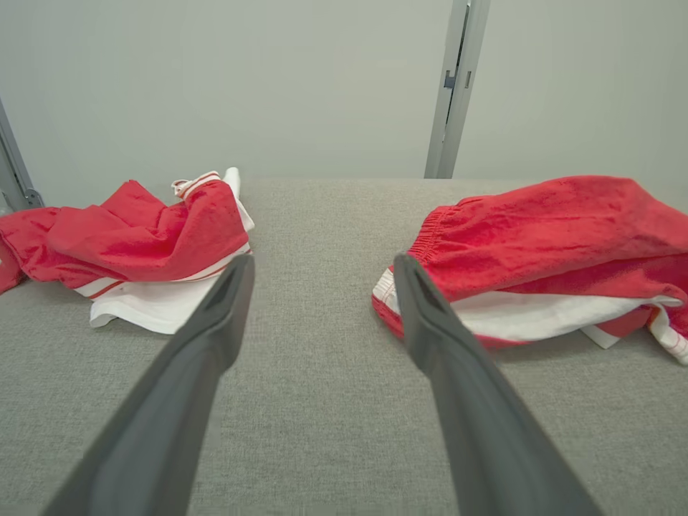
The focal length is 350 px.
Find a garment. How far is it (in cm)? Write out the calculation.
Pixel: (559, 256)
Edge pixels: (567, 332), (581, 176)
Apparent size = √((581 - 567)² + (332 - 176)²) = 157 px
Physical size ≈ 10.7 cm
Depth = focal length × physical size / apparent size = 350 × 10.7 / 157 = 23.9 cm
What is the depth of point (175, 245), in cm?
30.3
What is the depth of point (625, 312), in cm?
22.8
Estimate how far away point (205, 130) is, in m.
0.799
